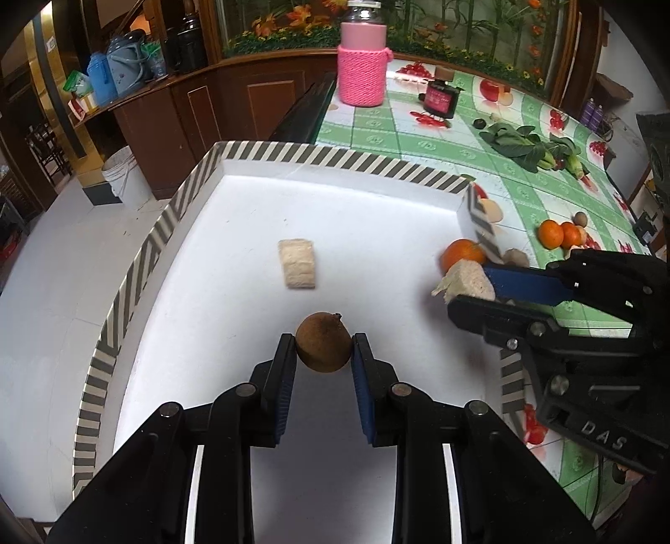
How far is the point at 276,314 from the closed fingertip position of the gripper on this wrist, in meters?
0.03

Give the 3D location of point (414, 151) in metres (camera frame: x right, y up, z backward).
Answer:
(0.108, 0.145, -0.267)

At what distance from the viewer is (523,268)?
0.10 m

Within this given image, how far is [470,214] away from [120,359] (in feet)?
0.86

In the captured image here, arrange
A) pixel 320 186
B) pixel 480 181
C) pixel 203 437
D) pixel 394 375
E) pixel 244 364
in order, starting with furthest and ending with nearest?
pixel 480 181, pixel 320 186, pixel 244 364, pixel 394 375, pixel 203 437

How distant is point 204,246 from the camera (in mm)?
169

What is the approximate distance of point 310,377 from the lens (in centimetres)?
12.9

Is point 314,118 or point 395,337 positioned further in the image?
point 314,118

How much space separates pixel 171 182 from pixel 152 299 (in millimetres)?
1472

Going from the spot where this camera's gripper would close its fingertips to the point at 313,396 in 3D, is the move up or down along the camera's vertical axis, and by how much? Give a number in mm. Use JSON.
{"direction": "down", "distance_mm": 29}

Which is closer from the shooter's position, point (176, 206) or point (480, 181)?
point (176, 206)

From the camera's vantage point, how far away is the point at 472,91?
1.231 ft

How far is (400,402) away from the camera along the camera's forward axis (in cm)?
7.0

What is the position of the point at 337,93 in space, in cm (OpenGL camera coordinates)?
(2.6, 32.0, -37.7)

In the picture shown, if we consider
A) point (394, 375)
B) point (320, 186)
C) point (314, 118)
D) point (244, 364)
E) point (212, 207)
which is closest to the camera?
point (394, 375)

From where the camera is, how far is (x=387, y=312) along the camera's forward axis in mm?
152

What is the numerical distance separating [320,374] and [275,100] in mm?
1282

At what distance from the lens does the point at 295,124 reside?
0.961ft

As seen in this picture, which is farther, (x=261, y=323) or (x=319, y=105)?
(x=319, y=105)

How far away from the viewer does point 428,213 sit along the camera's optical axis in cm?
20.1

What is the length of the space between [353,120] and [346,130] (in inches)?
1.60

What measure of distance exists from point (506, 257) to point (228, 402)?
0.20 m

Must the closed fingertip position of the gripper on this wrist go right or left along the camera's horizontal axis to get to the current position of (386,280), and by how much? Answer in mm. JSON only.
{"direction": "right", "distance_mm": 41}

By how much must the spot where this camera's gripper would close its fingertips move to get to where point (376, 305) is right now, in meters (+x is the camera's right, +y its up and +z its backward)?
(0.033, 0.016, -0.023)

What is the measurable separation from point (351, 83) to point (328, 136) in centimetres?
13.1

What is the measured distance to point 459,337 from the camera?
0.468ft

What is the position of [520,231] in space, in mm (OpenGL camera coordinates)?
(199, 43, -201)
